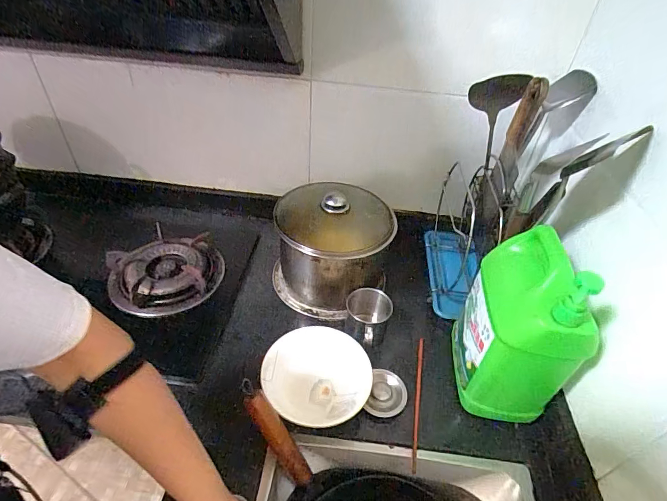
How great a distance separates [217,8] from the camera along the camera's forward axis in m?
0.587

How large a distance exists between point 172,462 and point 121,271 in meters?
0.497

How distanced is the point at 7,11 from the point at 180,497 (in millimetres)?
791

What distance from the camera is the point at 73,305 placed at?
35.7 cm

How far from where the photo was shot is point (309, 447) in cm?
59.1

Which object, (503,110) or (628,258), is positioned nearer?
(628,258)

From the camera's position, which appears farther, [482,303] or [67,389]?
[482,303]

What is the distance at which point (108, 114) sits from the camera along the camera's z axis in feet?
2.879

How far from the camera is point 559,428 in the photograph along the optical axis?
589 millimetres

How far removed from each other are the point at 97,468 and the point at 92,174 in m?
0.912

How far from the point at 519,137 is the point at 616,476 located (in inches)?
19.39

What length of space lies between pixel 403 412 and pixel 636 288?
386 mm

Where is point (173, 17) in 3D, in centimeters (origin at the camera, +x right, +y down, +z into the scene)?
(-25.8, -37.6, 62.5)

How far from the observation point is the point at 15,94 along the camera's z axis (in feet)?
2.704

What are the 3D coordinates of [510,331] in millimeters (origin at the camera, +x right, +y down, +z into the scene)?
(236, 109, 517)

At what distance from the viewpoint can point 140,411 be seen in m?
0.380

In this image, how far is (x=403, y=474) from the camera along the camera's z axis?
0.589 meters

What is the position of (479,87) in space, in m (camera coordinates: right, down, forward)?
(0.233, -0.261, 0.619)

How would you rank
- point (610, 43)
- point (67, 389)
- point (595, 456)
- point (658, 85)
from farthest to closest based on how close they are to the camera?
point (658, 85)
point (610, 43)
point (595, 456)
point (67, 389)

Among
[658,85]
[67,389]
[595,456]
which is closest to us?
[67,389]

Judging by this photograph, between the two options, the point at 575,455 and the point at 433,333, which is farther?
the point at 433,333

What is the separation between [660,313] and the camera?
21.30 inches

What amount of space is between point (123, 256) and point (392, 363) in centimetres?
58.3
